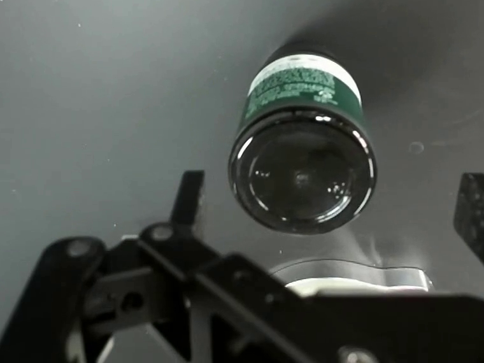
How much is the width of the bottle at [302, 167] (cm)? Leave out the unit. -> 5.7
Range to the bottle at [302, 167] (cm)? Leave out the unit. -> 19.0
